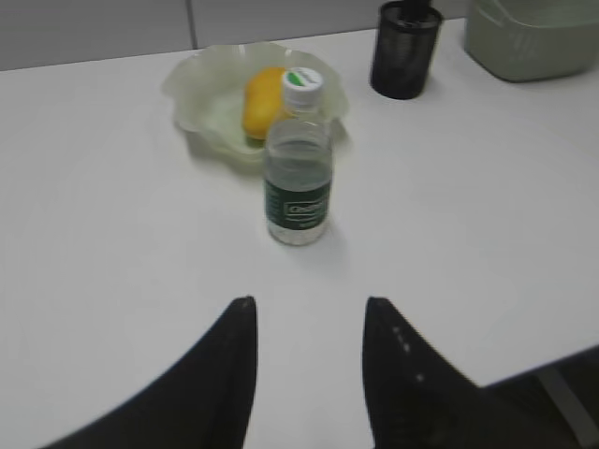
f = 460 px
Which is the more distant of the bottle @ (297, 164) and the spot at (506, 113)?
The spot at (506, 113).
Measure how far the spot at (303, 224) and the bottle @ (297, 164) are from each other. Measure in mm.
72mm.
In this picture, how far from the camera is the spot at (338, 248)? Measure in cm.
44.7cm.
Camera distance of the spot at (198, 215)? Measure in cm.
46.5cm.
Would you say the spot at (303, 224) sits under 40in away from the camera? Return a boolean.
True
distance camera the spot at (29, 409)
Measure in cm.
32.9cm.
